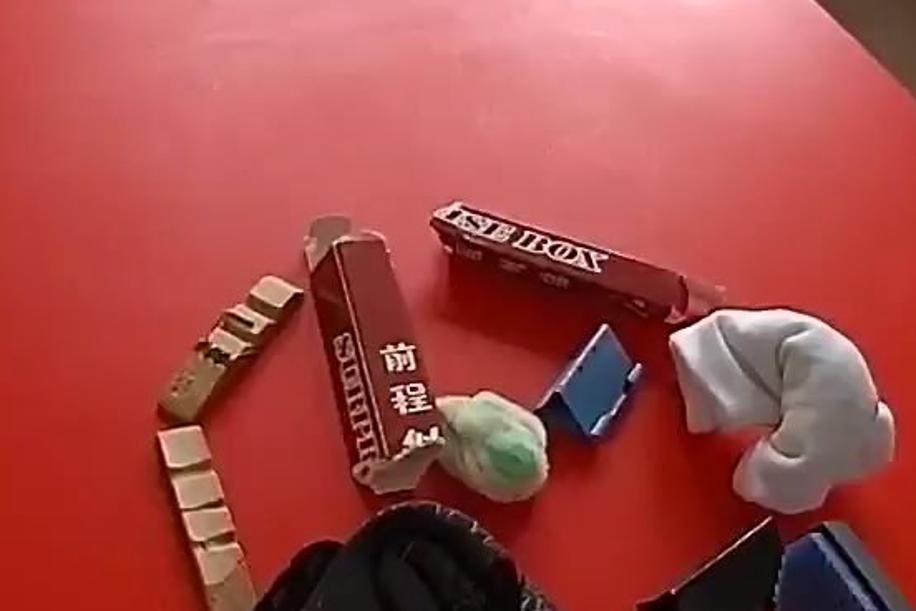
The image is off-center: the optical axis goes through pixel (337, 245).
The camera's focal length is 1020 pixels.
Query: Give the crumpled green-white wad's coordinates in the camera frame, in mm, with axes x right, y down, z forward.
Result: 35, 48, 258
